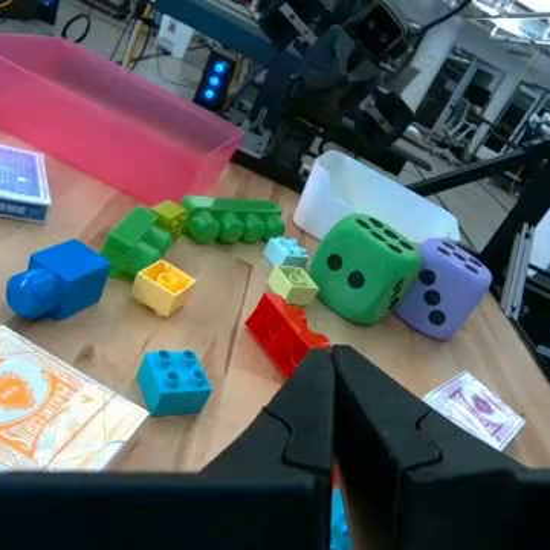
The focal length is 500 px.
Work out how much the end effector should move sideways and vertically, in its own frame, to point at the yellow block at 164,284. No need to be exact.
10 cm left, 7 cm down
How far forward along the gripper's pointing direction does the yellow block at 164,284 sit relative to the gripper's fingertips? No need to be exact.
23 cm
